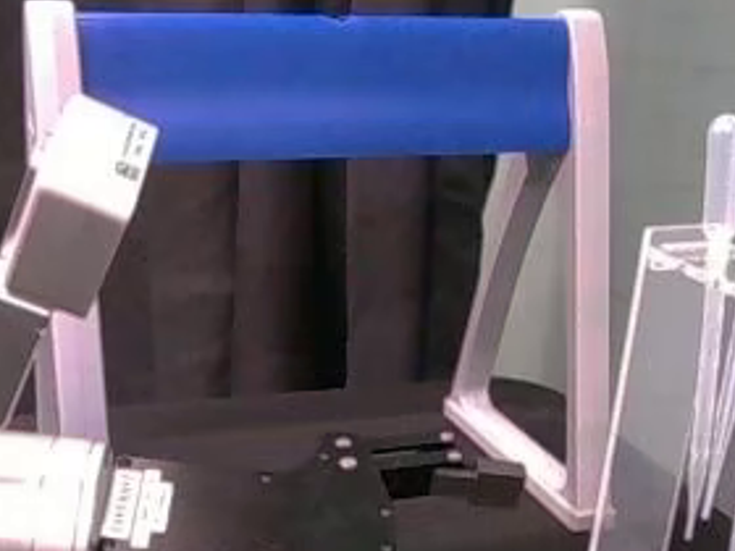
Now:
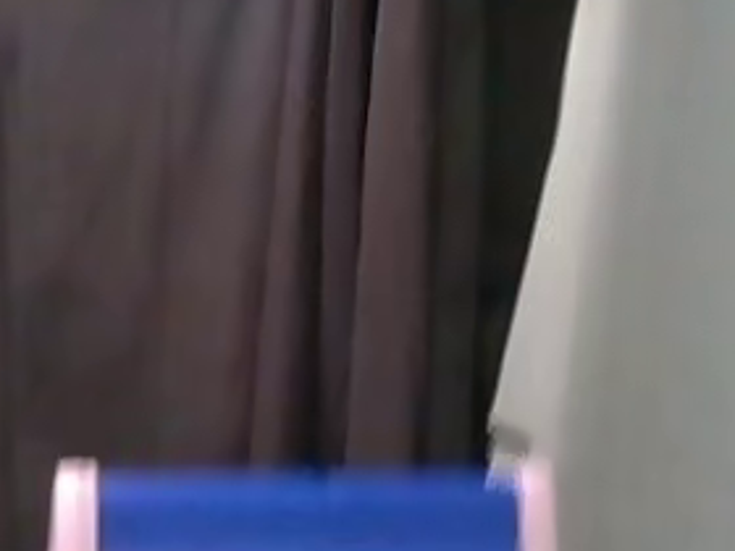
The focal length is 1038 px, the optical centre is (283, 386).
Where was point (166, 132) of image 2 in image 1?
out of view
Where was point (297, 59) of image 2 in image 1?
out of view
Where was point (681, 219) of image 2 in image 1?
out of view
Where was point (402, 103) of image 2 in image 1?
out of view
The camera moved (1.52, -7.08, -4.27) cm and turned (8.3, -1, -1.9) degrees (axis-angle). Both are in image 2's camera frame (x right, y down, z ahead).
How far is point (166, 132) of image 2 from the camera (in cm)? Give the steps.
Match in image 1: out of view, so can't triangulate
Depth ≈ 112.5 cm
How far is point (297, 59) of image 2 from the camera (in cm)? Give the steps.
Match in image 1: out of view, so can't triangulate
Depth ≈ 100.0 cm
